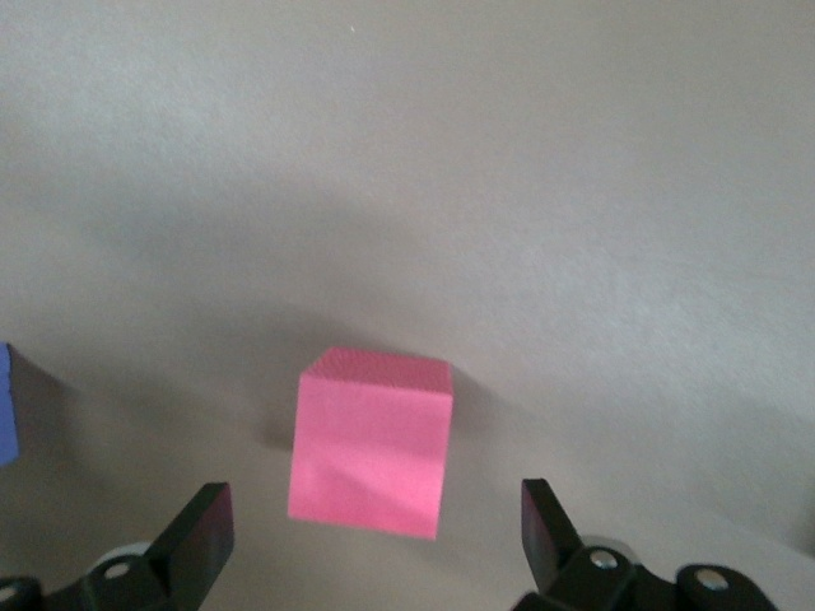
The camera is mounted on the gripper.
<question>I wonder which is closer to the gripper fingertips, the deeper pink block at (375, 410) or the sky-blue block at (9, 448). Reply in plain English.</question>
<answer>The hand is nearer to either the deeper pink block at (375, 410) or the sky-blue block at (9, 448), and that one is the deeper pink block.</answer>
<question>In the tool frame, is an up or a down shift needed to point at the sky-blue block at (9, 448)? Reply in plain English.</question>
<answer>In gripper coordinates, pointing straight at the sky-blue block at (9, 448) requires the gripper to move down.</answer>
